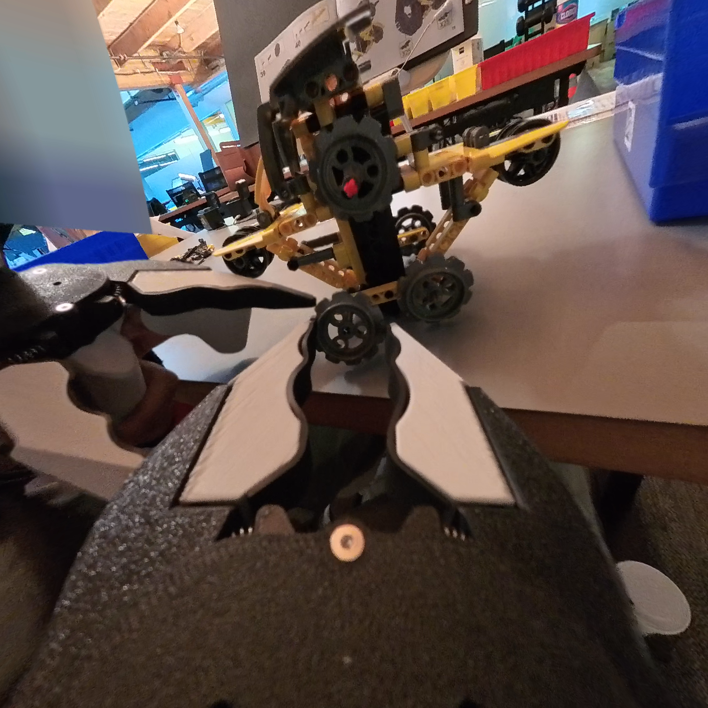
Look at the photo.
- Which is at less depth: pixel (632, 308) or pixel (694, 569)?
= pixel (632, 308)
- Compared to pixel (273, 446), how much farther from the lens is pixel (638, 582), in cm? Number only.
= 41.9
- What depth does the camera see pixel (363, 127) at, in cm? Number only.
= 12.1
